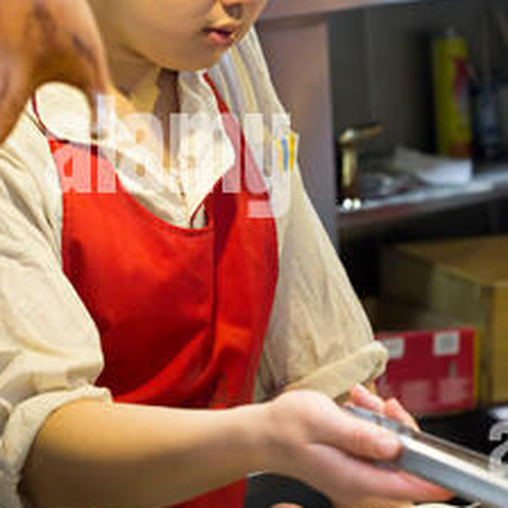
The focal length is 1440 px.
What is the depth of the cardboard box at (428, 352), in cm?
315.6
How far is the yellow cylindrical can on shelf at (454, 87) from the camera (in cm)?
374.0
